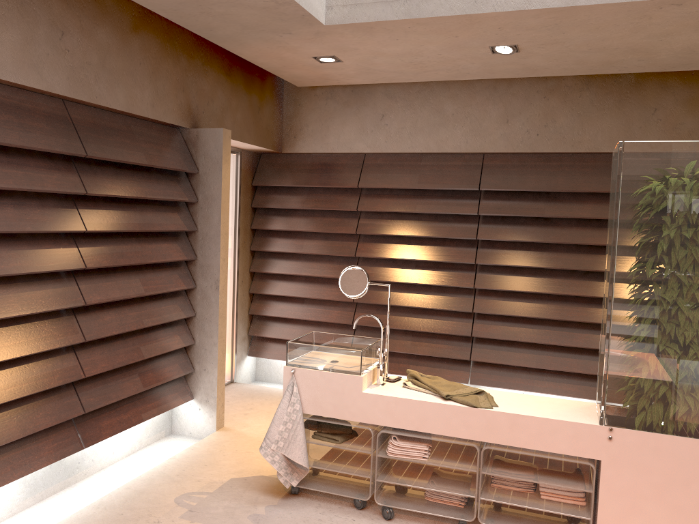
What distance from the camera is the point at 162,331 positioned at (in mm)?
3814

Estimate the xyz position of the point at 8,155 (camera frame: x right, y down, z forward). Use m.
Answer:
(-1.53, -0.48, 2.72)

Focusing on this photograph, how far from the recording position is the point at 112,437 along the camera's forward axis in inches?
142

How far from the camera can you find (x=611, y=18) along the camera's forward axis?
3.03 metres

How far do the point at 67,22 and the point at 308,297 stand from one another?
284cm

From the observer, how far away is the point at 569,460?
2.64m

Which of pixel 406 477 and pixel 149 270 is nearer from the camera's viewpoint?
pixel 406 477

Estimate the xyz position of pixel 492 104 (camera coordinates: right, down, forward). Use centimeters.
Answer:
(109, -120, 463)

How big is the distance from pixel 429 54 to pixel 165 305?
229 cm

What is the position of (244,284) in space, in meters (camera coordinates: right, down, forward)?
(-0.91, 0.20, 5.28)

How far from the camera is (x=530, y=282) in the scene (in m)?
4.56

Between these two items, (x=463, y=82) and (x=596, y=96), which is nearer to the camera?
(x=596, y=96)

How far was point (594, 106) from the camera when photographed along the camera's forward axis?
4390 millimetres

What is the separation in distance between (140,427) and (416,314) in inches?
88.1

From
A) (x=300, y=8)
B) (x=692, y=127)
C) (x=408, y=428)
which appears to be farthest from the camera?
(x=692, y=127)

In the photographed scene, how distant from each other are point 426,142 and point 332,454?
264 centimetres

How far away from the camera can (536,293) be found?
4610 mm

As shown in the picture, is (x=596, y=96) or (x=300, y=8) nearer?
(x=300, y=8)

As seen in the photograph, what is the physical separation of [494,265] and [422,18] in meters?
2.16

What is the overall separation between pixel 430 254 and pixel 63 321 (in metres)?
2.75

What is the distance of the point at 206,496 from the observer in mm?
3105

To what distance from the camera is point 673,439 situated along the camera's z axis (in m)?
2.49

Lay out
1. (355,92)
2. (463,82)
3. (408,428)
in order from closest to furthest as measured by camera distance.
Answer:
(408,428) → (463,82) → (355,92)
